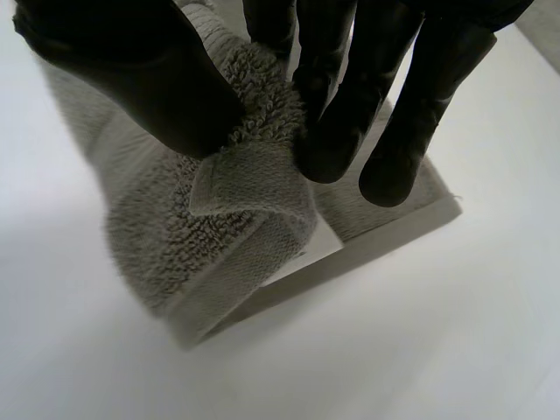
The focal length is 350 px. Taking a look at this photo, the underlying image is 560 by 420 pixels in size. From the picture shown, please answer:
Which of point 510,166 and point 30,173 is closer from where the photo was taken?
point 30,173

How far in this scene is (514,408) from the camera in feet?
0.786

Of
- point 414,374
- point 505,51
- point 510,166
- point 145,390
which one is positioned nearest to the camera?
point 145,390

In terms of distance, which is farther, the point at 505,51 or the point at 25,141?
the point at 505,51

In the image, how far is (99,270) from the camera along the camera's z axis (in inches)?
7.45

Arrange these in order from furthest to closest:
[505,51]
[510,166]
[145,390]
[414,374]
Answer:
[505,51], [510,166], [414,374], [145,390]

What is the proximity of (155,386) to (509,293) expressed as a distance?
278mm

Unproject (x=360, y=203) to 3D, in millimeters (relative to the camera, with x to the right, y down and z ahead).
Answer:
(64, -3, 265)

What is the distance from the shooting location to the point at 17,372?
166 millimetres

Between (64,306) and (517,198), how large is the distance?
1.290ft

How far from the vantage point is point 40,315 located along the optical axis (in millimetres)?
175

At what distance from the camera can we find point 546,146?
0.412 m

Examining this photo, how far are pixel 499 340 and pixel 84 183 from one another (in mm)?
312

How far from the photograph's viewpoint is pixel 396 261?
0.840 ft

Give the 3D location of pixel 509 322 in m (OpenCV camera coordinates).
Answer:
(0.185, 0.092, 0.271)

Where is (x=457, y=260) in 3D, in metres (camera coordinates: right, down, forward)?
(0.146, 0.043, 0.278)

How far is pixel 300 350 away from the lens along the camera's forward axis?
205 mm

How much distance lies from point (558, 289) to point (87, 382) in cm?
37.5

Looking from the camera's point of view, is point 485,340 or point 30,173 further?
point 485,340

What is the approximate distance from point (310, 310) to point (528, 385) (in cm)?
18.1

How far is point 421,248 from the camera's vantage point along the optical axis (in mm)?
270

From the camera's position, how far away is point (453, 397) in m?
0.228

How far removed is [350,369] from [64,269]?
0.175m
